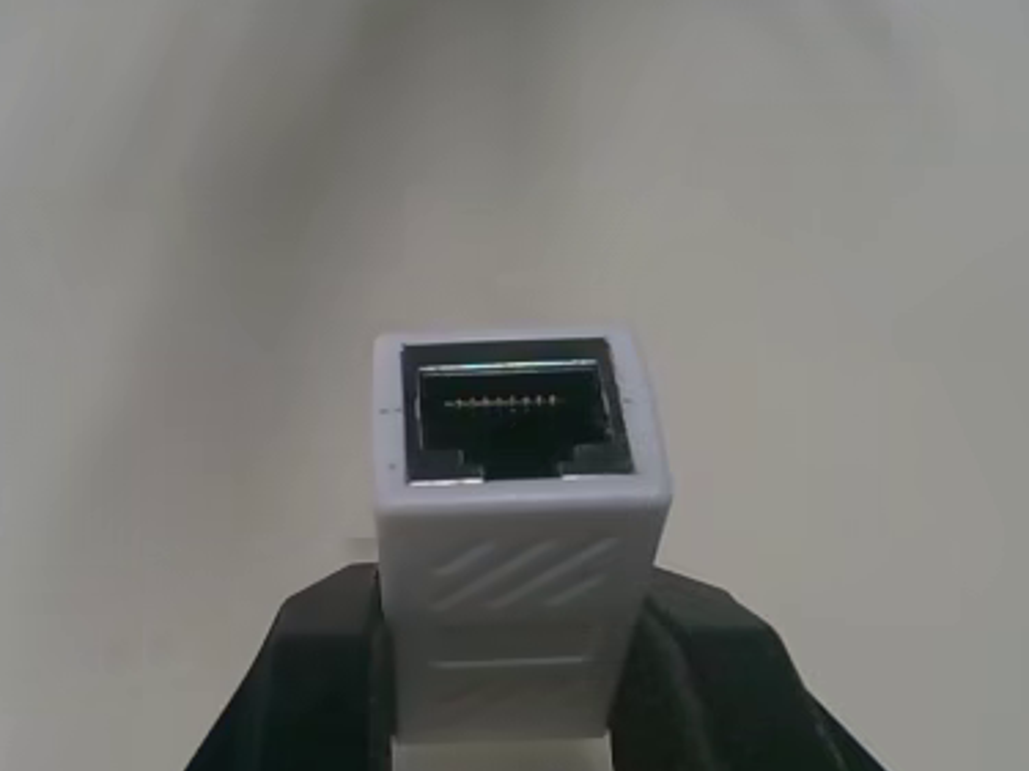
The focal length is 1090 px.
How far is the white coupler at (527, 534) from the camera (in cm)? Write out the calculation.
True size ~ 2.0 cm
Edges: (376, 539), (661, 530)
Size in pixels = sqrt((661 - 376)**2 + (539 - 530)**2) = 285 px
Depth = focal length * true size / size in pixels = 1090 * 2.0 / 285 = 7.6 cm
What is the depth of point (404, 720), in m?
0.095
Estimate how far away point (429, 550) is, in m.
0.080
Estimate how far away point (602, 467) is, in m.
0.077
